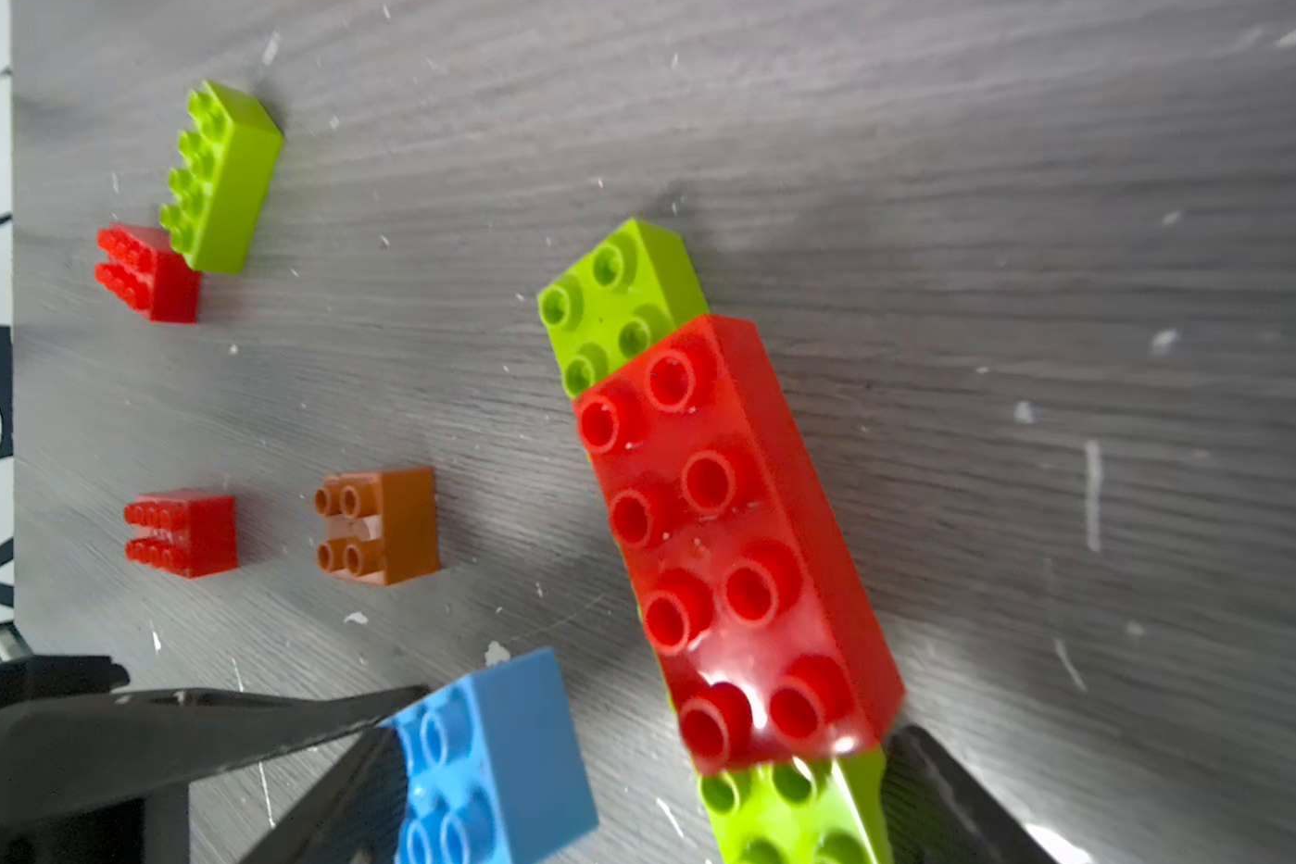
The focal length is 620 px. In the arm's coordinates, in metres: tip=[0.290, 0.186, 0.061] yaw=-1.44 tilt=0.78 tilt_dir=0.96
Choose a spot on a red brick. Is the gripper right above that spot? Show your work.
Red brick: pixel (722, 544)
Going straight down, the gripper lands at: (699, 725)
Gap right in the image ≈ 0.002 m
Gap up in the image ≈ 0.028 m
Image right, in the arm's axes = (cos(yaw), sin(yaw)) = (cos(-1.44), sin(-1.44)) = (0.130, -0.991)
Image up, in the arm's axes = (-sin(yaw), cos(yaw)) = (0.991, 0.130)
Move = gap right × image right + gap up × image up = 0.002 × (0.130, -0.991) + 0.028 × (0.991, 0.130) = (0.028, 0.002) m
Target = tip + move = (0.290, 0.186) + (0.028, 0.002) = (0.318, 0.188) m
Distance to move = √(0.028² + 0.002²) = 0.028 m
Lined up (within 0.02 m)? 0.028 ≥ 0.02, so no
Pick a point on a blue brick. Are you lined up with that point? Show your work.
Blue brick: pixel (493, 771)
Going straight down, the gripper lands at: (699, 725)
Gap right in the image ≈ -0.030 m
Gap up in the image ≈ -0.009 m
Image right, in the arm's axes = (cos(yaw), sin(yaw)) = (cos(-1.44), sin(-1.44)) = (0.130, -0.991)
Image up, in the arm's axes = (-sin(yaw), cos(yaw)) = (0.991, 0.130)
Move = gap right × image right + gap up × image up = -0.030 × (0.130, -0.991) + (-0.009) × (0.991, 0.130) = (-0.013, 0.029) m
Target = tip + move = (0.290, 0.186) + (-0.013, 0.029) = (0.277, 0.215) m
Distance to move = √((-0.013)² + 0.029²) = 0.032 m
Lined up (within 0.02 m)? 0.032 ≥ 0.02, so no
